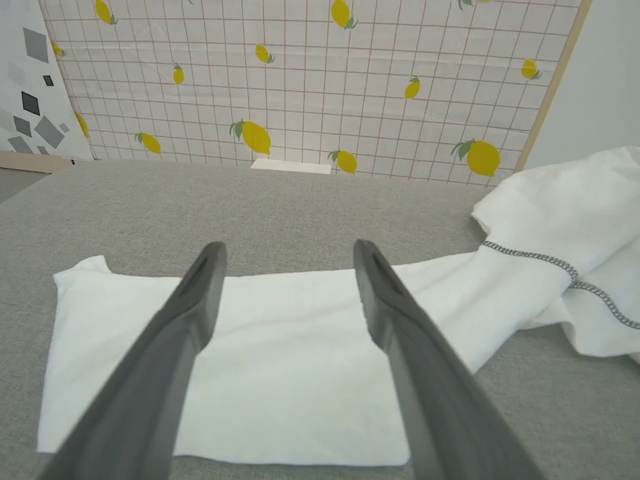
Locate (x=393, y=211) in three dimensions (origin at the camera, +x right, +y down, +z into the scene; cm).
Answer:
(7.1, -2.9, 33.4)

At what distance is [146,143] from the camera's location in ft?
3.10

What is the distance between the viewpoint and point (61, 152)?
995mm

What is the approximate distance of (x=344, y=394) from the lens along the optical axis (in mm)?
182

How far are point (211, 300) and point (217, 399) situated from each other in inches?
4.48

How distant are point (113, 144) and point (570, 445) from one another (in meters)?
1.18

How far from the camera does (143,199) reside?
0.33 meters

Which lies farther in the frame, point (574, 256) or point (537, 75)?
point (537, 75)

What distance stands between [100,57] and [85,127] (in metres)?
0.24

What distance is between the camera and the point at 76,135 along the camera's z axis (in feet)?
3.10

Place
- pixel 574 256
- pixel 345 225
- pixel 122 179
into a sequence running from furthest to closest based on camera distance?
pixel 122 179 > pixel 345 225 > pixel 574 256

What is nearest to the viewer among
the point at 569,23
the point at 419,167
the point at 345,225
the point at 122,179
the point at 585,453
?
the point at 585,453

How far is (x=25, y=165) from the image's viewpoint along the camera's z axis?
1.04 meters

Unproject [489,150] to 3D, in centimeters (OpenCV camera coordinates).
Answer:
(41.2, -22.2, 84.6)

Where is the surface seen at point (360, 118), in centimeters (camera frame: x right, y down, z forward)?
(10.0, -30.9, 83.3)

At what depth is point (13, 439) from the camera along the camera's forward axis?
147mm

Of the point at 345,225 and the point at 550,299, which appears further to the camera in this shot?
the point at 345,225

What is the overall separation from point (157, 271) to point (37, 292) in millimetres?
91

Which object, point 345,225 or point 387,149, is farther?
point 387,149

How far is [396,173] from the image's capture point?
0.91 metres

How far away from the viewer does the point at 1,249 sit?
0.845 feet

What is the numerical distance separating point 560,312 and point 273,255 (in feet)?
0.65

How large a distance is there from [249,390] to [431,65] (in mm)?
792
